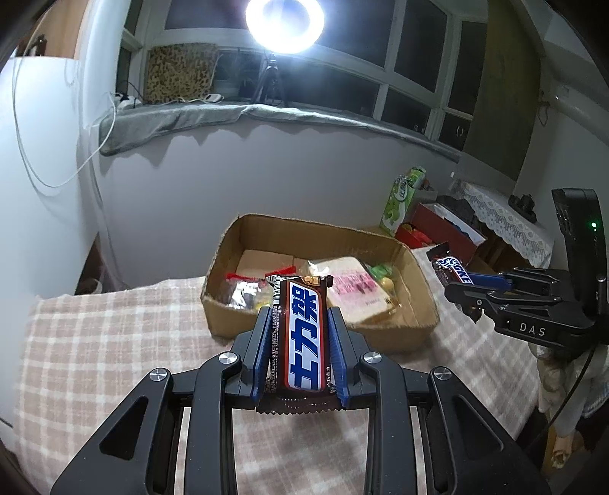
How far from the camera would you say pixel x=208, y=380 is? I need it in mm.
Looks like 62 mm.

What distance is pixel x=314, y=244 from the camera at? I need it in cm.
Its depth is about 35.3 cm.

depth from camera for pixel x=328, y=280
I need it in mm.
Somewhere near 130 mm.

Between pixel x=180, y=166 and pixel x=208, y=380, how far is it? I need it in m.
It comes to 0.630 m.

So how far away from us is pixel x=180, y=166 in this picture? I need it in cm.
Pixel x=180, y=166 sits about 54.5 cm away.

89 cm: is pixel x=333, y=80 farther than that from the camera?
Yes.

